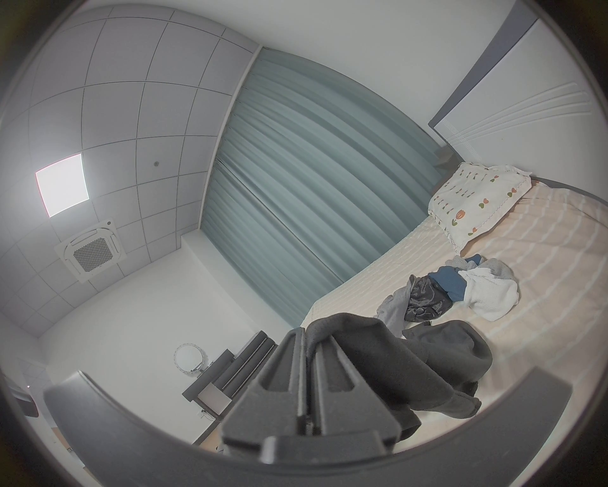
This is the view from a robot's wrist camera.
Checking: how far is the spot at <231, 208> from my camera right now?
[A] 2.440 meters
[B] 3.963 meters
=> A
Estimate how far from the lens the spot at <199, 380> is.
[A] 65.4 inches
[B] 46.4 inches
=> A
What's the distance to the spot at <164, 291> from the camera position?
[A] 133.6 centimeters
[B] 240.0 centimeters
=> B
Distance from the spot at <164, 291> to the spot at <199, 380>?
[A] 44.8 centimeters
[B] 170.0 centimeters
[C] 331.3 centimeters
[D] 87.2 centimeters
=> B
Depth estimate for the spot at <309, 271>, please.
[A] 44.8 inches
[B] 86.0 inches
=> B
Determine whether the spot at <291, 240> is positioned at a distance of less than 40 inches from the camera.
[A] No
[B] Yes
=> A
